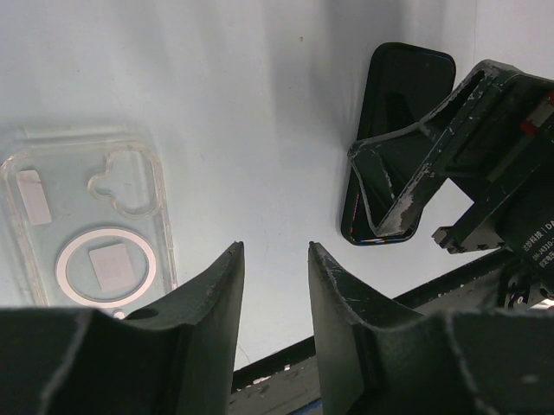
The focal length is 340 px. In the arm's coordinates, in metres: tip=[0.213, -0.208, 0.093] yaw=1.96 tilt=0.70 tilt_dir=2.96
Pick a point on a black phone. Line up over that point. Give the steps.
Black phone: pixel (410, 78)
Where the gripper would land: (223, 198)
Gap right in the picture ≈ 0.137 m
Gap up in the picture ≈ 0.076 m
Picture right, in the arm's axes = (cos(yaw), sin(yaw)) = (cos(1.96), sin(1.96)) = (-0.379, 0.925)
Picture up, in the arm's axes = (-sin(yaw), cos(yaw)) = (-0.925, -0.379)
Move = gap right × picture right + gap up × picture up = 0.137 × (-0.379, 0.925) + 0.076 × (-0.925, -0.379) = (-0.122, 0.098) m
Goal = tip + move = (0.213, -0.208) + (-0.122, 0.098) = (0.091, -0.110) m
Distance to move = √((-0.122)² + 0.098²) = 0.156 m
Already lined up (within 0.02 m)? 0.156 ≥ 0.02, so no
